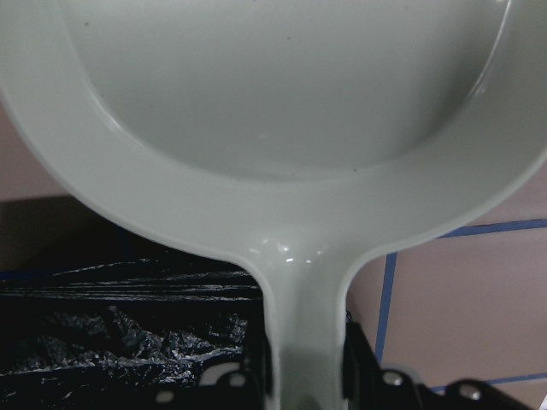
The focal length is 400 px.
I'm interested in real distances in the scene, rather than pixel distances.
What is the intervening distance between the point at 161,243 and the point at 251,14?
106mm

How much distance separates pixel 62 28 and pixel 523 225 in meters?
0.39

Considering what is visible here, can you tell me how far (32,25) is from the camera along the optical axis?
0.487ft

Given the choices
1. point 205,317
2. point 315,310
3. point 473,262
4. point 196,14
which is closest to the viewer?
point 315,310

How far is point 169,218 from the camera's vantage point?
0.496 feet

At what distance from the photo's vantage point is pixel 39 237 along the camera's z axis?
33.0cm

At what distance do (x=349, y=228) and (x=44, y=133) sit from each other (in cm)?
11.7

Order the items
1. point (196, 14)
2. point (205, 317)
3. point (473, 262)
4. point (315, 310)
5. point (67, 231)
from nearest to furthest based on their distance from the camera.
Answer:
1. point (315, 310)
2. point (196, 14)
3. point (205, 317)
4. point (67, 231)
5. point (473, 262)

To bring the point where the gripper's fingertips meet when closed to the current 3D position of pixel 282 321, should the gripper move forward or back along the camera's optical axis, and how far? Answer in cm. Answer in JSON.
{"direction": "back", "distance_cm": 1.9}

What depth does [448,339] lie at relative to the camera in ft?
1.44

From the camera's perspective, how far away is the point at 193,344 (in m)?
0.27

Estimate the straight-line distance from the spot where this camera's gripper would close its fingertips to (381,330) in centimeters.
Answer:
29.1

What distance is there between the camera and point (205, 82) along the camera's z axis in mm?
181

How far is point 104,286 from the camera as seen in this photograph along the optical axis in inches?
12.69

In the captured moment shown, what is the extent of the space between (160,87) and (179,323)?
0.550 feet

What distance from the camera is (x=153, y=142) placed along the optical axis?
18.4cm

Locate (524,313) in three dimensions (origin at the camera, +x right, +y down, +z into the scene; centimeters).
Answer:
(27.0, 11.7, 42.9)

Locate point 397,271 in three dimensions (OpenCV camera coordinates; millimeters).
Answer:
(118, 64, 385)

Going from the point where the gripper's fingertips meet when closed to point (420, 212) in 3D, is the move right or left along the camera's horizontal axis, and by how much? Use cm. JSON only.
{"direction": "right", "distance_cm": 4.4}

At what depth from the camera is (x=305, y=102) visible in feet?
0.61

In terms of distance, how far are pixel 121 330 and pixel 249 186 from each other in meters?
0.16

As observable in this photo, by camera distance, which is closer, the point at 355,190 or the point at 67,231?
the point at 355,190

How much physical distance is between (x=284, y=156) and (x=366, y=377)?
10.7 cm

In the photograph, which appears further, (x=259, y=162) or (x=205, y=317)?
(x=205, y=317)

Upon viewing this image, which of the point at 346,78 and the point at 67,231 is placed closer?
the point at 346,78

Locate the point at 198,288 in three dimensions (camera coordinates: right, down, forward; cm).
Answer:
(-6.1, 6.6, 31.4)

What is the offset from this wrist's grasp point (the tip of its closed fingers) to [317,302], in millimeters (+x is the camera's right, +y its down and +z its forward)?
(4, -22, -16)
